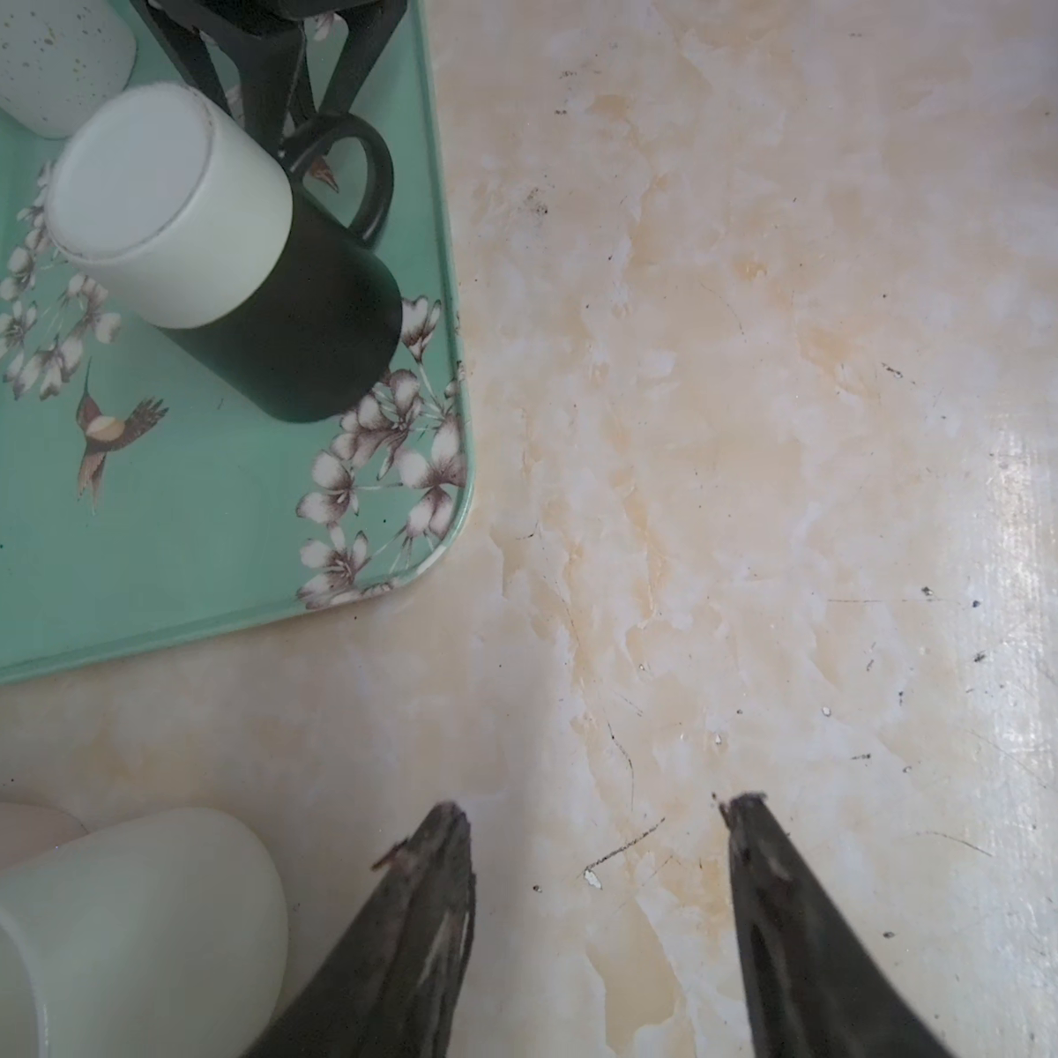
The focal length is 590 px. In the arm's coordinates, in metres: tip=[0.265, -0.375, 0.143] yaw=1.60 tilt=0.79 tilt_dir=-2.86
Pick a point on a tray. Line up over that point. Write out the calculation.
Tray: pixel (173, 548)
Going straight down, the gripper lands at: (671, 760)
Gap right in the picture ≈ -0.232 m
Gap up in the picture ≈ 0.086 m
Picture right, in the arm's axes = (cos(yaw), sin(yaw)) = (cos(1.60), sin(1.60)) = (-0.029, 1.000)
Picture up, in the arm's axes = (-sin(yaw), cos(yaw)) = (-1.000, -0.029)
Move = gap right × picture right + gap up × picture up = -0.232 × (-0.029, 1.000) + 0.086 × (-1.000, -0.029) = (-0.079, -0.234) m
New position = tip + move = (0.265, -0.375) + (-0.079, -0.234) = (0.186, -0.609) m
Length of the move = √((-0.079)² + (-0.234)²) = 0.247 m
Lined up before the move (within 0.02 m)? 0.247 ≥ 0.02, so no
